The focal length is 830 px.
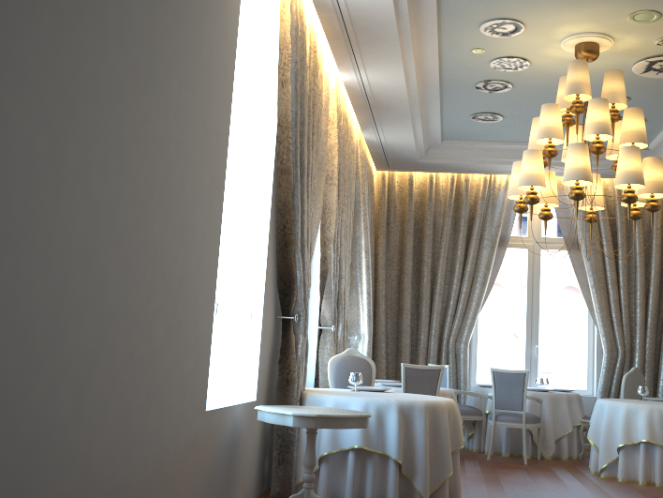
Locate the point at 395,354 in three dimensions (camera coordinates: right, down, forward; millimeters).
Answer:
(996, 1637, 12921)

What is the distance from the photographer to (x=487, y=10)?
7.47 metres

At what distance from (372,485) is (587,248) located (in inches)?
280

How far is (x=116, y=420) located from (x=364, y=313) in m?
7.89

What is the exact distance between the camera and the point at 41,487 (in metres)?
3.11

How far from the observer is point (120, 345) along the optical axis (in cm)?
377

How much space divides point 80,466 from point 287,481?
341 cm

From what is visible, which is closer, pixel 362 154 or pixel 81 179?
pixel 81 179

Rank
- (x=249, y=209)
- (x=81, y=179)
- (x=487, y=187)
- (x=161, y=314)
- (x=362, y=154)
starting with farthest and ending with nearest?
1. (x=487, y=187)
2. (x=362, y=154)
3. (x=249, y=209)
4. (x=161, y=314)
5. (x=81, y=179)

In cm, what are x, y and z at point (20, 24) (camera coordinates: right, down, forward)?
(-104, -75, 278)

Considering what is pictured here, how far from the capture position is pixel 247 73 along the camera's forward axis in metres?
6.87

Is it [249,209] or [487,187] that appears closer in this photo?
[249,209]

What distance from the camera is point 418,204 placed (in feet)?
43.2

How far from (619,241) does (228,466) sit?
8.53 m

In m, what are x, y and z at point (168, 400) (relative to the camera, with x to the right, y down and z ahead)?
(-0.87, 0.80, 4.46)

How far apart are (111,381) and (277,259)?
11.0ft

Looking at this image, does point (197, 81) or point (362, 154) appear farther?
point (362, 154)

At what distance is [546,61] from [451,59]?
0.99 m

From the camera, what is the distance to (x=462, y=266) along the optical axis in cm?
1272

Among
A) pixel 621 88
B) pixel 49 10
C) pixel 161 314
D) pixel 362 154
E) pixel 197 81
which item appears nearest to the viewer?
pixel 49 10

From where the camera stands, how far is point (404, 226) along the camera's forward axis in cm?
1297

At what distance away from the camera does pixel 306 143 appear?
704cm

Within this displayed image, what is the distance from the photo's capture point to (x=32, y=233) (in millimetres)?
2936
